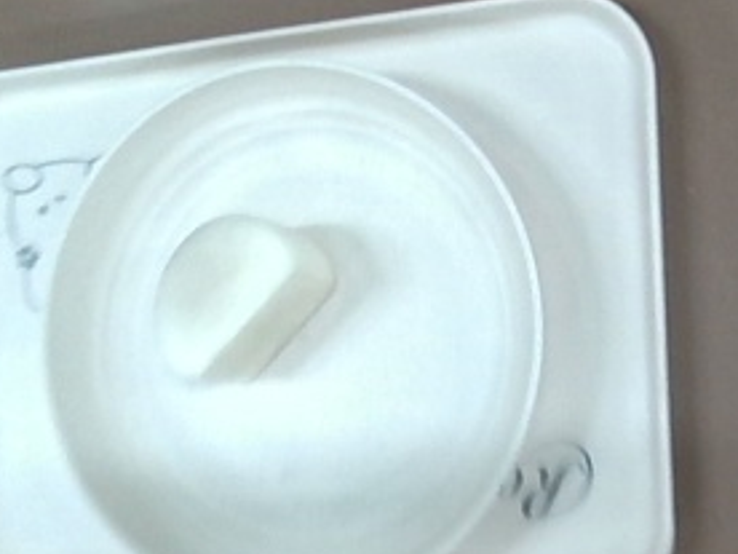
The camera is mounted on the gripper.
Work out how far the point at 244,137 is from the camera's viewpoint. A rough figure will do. 41 cm.
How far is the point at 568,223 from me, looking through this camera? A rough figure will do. 36 cm.
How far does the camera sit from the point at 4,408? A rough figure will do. 46 cm.
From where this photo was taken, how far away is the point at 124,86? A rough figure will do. 45 cm.
